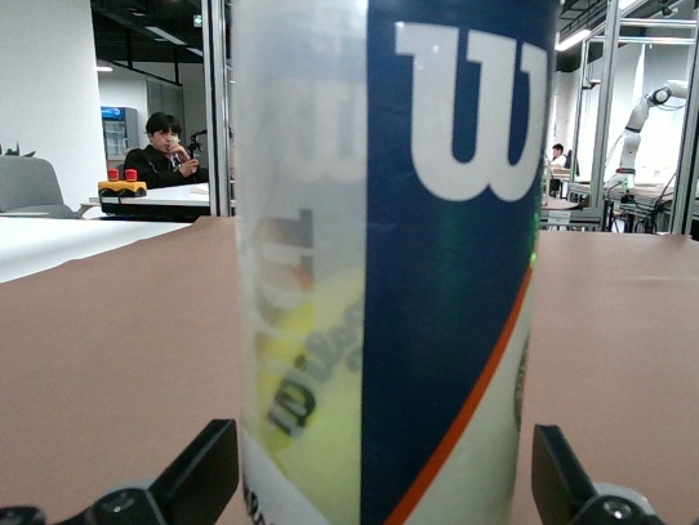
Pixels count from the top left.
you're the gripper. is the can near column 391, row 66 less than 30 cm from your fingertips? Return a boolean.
true
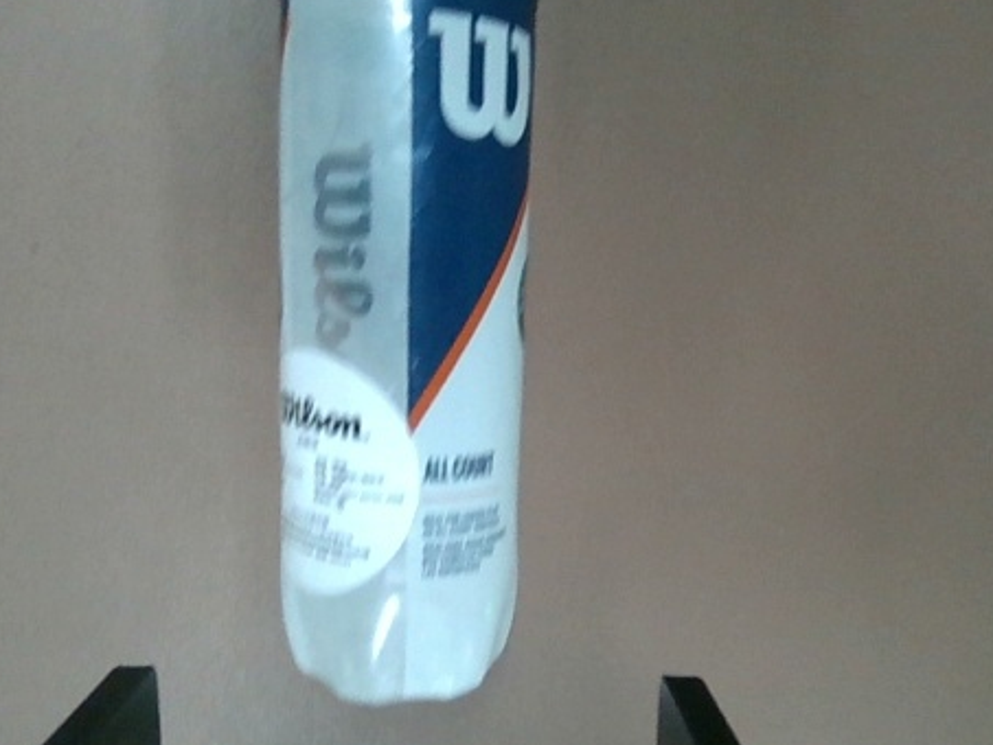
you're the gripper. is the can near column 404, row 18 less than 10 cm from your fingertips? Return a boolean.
false
